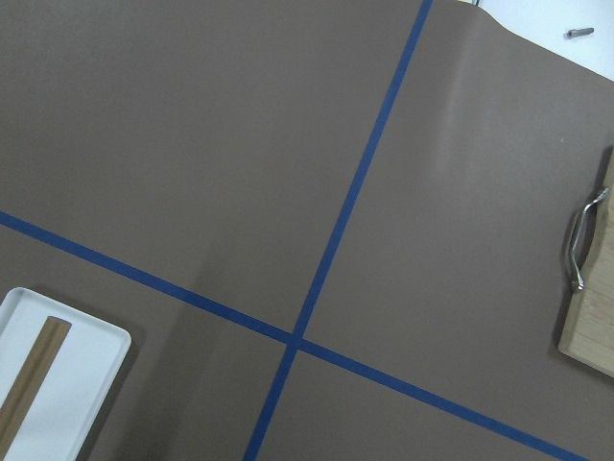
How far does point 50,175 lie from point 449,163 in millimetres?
373

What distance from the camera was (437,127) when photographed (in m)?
0.46

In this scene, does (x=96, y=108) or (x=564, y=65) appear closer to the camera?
(x=96, y=108)

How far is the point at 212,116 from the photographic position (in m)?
0.42

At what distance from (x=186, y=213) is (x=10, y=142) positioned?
0.541ft

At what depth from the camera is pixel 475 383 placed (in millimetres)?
411

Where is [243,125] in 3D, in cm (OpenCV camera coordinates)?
(-6.1, -10.2, 42.5)

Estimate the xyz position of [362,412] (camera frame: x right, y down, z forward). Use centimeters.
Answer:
(4.8, 15.7, 39.2)

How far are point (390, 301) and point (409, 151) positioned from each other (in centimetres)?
15.0

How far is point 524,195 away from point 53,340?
43.2cm

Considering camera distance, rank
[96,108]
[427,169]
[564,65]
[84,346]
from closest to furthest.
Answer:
[84,346] → [96,108] → [427,169] → [564,65]

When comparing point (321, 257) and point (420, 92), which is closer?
point (321, 257)

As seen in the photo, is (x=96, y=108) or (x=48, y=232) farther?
(x=96, y=108)

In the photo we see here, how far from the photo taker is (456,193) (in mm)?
444

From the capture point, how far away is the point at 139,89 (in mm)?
416

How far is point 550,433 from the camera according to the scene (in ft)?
1.35

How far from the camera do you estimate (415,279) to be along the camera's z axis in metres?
0.42

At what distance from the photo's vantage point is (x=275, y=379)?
1.267 feet

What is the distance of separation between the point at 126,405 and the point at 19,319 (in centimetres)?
11.3

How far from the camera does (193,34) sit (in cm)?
43.4

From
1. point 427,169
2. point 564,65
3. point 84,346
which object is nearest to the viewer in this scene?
point 84,346

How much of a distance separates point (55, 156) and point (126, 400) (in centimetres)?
22.0

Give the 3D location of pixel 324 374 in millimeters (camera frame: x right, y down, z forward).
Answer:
(15, 124, 393)
